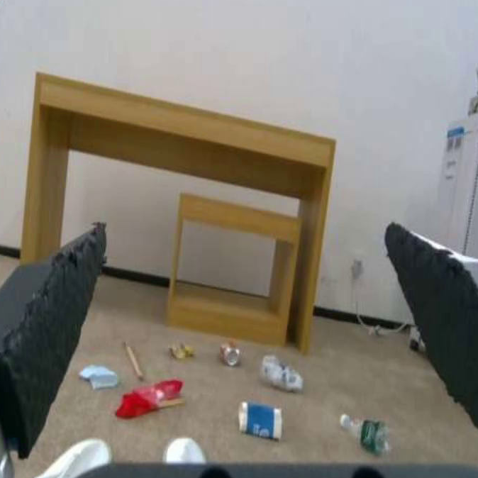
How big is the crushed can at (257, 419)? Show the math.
Actual span ≈ 12.3 cm
Edges: (238, 416), (281, 424)
Span in pixels = √((281 - 238)² + (424 - 416)²) = 44 px
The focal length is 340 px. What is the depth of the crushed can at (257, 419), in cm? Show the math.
Depth = focal length × actual span / span in pixels = 340 × 12.3 / 44 = 95.0 cm
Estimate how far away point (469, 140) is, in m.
1.70
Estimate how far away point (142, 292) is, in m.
1.95
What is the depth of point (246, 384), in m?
1.22
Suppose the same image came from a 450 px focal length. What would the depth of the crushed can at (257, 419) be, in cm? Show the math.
Depth = focal length × actual span / span in pixels = 450 × 12.3 / 44 = 125.8 cm
